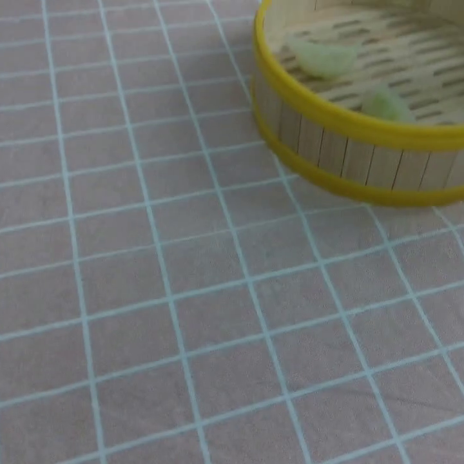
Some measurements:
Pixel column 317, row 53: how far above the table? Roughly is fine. It's 49 millimetres up.
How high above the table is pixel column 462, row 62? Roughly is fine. Its height is 30 millimetres.
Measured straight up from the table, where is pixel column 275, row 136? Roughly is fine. Its height is 16 millimetres.
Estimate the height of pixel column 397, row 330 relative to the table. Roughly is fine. It's 0 millimetres up.
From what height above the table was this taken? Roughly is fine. The camera is at 298 millimetres.
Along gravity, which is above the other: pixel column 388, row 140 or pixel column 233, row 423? Pixel column 388, row 140 is higher.
